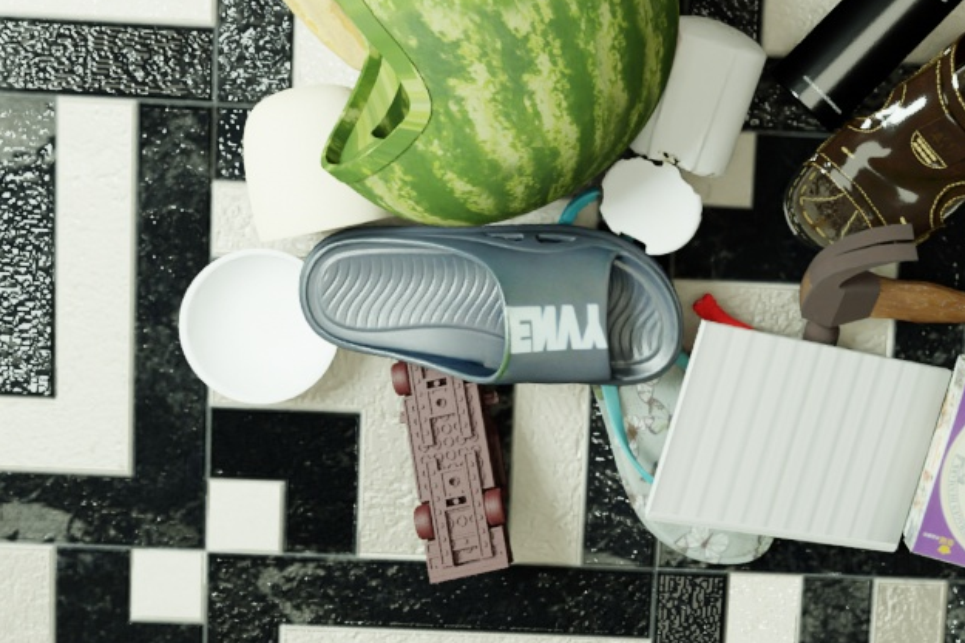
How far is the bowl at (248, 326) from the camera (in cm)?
101.2
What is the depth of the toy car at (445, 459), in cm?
101.3
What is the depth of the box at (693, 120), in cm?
98.3
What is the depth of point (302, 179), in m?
0.93
